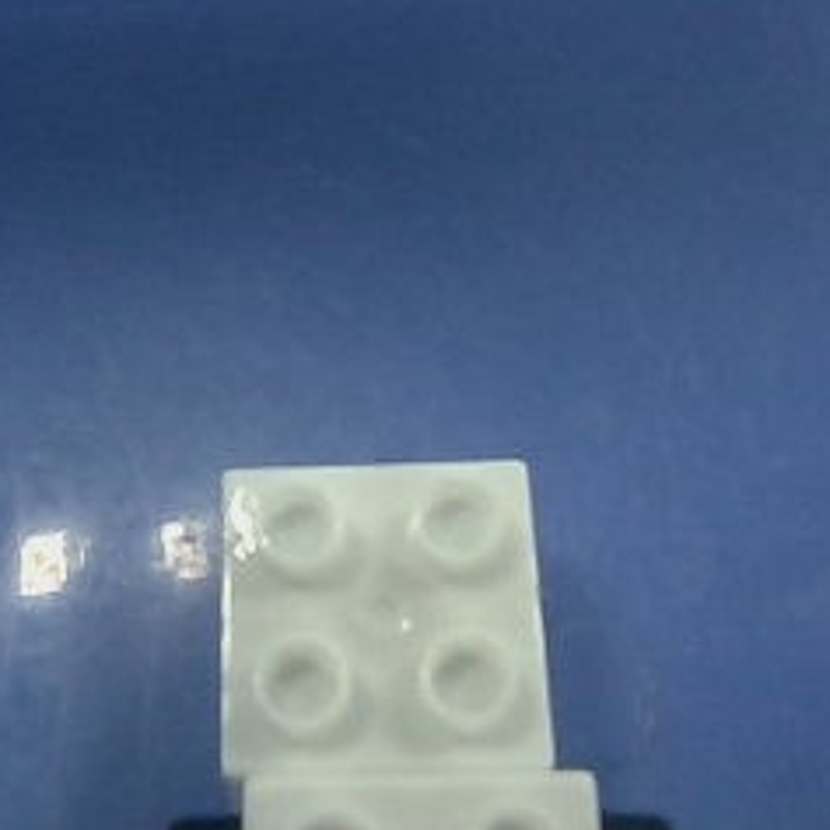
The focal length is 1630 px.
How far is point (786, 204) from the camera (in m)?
0.207
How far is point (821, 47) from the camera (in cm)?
21.9
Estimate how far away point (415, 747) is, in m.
0.153
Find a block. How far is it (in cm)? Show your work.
Position in the image: (379, 586)
Edges: (226, 622), (537, 615)
Size in the image = √((537 − 226)² + (622 − 615)²) = 311 px
Physical size ≈ 3.1 cm
Depth = focal length × physical size ÷ size in the image = 1630 × 3.1 ÷ 311 = 16.2 cm
